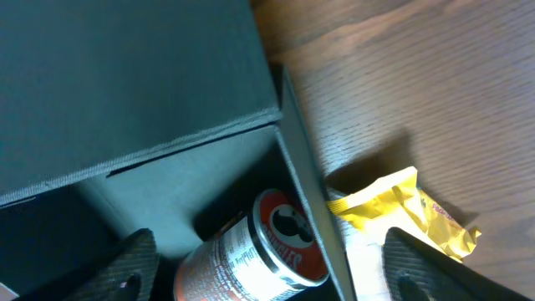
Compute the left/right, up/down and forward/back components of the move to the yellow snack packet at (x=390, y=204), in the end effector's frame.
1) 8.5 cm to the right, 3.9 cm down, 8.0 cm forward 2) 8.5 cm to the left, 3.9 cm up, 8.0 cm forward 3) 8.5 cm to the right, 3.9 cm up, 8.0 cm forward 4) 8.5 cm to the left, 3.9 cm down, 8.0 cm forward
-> 1
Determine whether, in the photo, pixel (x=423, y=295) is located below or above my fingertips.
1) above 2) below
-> 2
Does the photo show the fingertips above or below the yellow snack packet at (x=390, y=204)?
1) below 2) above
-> 1
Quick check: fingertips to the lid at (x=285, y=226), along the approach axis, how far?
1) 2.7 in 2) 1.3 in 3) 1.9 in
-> 1
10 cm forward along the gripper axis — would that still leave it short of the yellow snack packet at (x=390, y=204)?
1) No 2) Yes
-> 1
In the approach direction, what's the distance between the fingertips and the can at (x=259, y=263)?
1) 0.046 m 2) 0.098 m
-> 1
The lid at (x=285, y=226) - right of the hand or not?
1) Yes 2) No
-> 1
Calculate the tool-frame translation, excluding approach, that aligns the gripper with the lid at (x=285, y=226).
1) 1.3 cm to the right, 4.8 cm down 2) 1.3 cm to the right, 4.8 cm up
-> 1
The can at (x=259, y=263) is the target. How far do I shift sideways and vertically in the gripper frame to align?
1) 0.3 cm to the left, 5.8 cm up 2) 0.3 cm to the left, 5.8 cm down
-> 2
